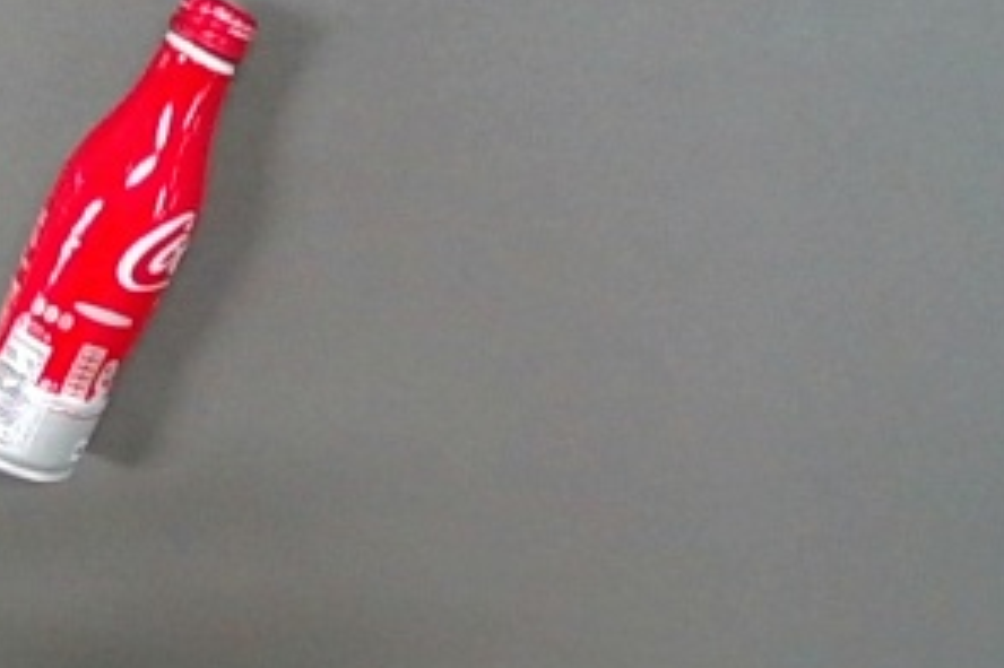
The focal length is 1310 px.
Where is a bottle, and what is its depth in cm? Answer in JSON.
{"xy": [106, 245], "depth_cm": 45.9}
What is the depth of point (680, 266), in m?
0.499
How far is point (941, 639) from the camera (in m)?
0.529
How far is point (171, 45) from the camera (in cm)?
45.3
